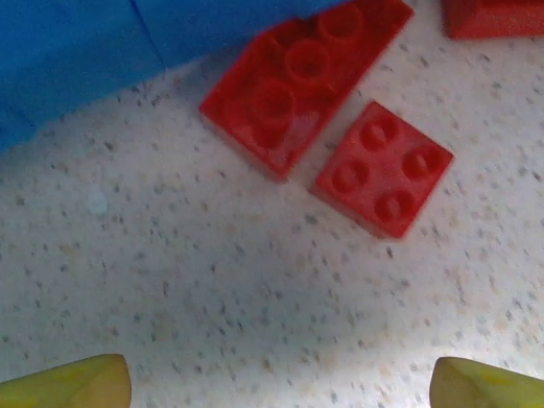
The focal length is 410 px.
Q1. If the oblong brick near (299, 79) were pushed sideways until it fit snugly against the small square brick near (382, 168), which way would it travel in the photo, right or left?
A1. right

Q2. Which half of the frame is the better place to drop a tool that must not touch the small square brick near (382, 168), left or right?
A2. left

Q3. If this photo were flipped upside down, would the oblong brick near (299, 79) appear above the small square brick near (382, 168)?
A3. no

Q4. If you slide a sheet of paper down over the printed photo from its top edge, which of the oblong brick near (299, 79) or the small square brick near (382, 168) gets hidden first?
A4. the oblong brick

